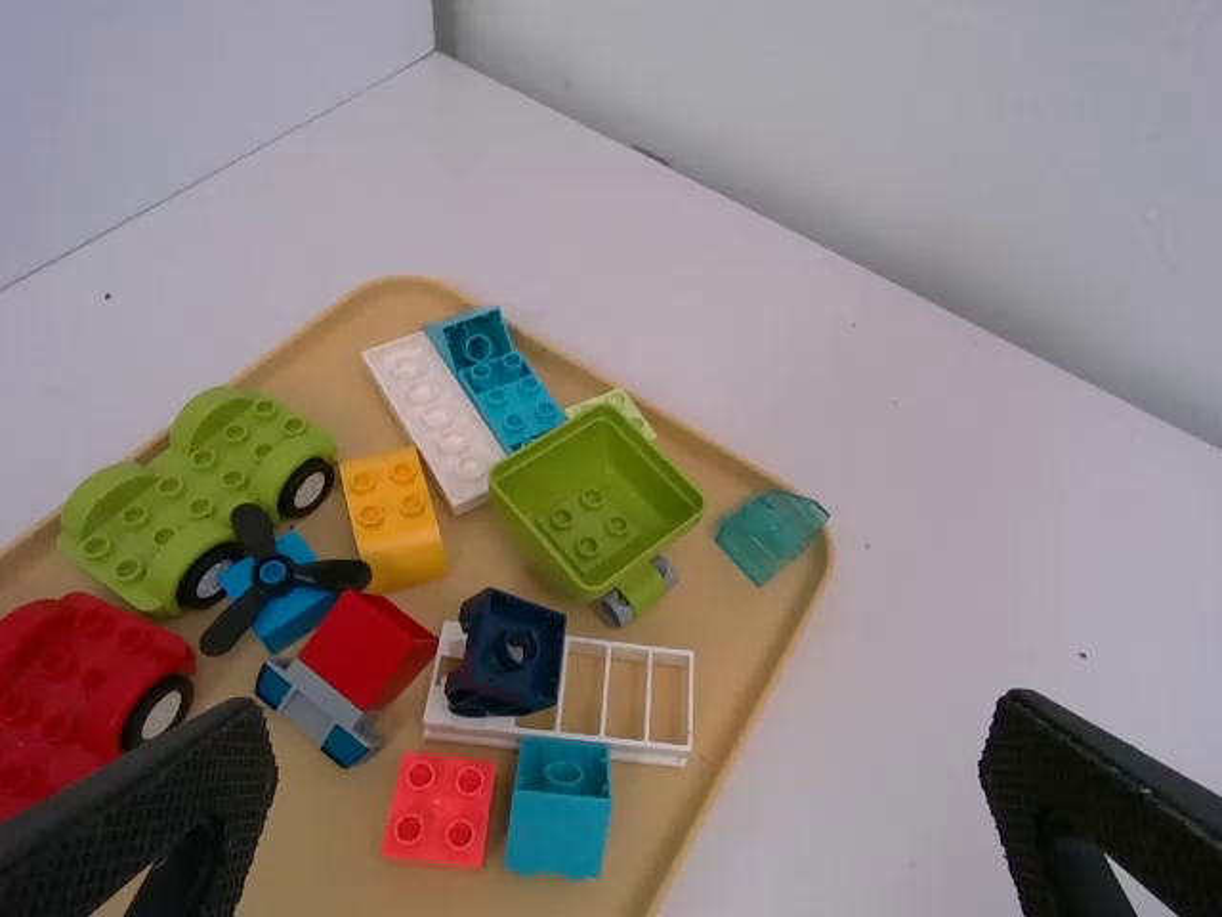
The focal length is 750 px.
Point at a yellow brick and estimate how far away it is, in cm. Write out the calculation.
Location: (394, 520)
Edges: (376, 454), (411, 587)
Apparent span = √((411 − 376)² + (587 − 454)²) = 138 px
Physical span ≈ 5.7 cm
Distance from the camera = focal length × physical span / apparent span = 750 × 5.7 / 138 = 31.0 cm
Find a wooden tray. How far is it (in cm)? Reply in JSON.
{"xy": [736, 738], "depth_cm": 28.8}
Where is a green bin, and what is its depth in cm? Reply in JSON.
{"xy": [594, 501], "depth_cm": 31.3}
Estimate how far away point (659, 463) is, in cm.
30.0
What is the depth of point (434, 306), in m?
0.39
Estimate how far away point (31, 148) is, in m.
0.34
